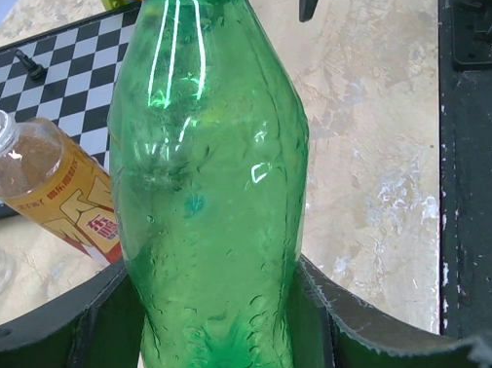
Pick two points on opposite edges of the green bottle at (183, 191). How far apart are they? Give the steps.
Physical size ≈ 4.9 cm
Opposite edges: (112, 191), (303, 191)
Size in the image = 303 - 112 = 191 px
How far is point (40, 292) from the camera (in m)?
0.372
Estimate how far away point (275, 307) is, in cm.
10.7
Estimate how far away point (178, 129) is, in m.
0.082
